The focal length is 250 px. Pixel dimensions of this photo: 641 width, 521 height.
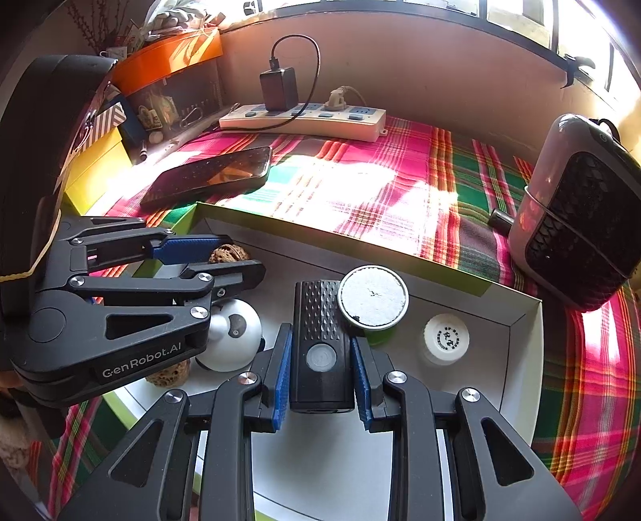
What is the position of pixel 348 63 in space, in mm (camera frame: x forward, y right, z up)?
(322, 53, 365)

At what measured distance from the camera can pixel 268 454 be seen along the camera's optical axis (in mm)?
98

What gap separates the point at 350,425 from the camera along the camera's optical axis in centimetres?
10.6

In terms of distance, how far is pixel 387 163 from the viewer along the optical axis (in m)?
0.240

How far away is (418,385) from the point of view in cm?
7.2

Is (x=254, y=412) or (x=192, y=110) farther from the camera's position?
(x=192, y=110)

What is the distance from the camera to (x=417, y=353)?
123 millimetres

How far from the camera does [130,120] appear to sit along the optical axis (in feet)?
1.155

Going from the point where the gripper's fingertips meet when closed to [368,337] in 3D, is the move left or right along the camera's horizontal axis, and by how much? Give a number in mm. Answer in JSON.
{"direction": "right", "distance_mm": 25}

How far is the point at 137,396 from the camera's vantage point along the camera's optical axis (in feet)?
0.370

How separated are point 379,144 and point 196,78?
0.414 meters

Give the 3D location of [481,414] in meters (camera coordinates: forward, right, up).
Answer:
(0.053, 0.050, -0.044)

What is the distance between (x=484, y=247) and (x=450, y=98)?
1.017 feet

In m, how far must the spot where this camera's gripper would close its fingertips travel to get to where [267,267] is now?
0.064

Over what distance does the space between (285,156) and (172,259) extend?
0.606 ft

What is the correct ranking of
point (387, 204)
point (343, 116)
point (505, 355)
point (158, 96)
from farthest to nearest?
point (158, 96)
point (343, 116)
point (387, 204)
point (505, 355)

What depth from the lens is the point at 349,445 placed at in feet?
0.325

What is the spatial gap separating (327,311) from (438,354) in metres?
0.059

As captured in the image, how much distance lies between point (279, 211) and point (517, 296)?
183 millimetres

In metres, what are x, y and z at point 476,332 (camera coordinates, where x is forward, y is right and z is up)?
(0.125, 0.097, -0.038)

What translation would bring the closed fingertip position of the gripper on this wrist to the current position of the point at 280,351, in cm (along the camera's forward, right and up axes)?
(-3.5, -1.6, 0.4)

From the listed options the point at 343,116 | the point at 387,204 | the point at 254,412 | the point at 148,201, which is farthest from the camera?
the point at 343,116

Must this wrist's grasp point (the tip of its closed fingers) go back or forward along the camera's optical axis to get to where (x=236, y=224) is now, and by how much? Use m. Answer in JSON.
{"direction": "forward", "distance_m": 0.035}

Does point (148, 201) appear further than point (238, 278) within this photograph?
Yes

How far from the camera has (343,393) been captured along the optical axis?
8.9cm

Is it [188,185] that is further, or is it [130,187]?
[130,187]

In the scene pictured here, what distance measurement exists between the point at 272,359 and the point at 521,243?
17.7 centimetres
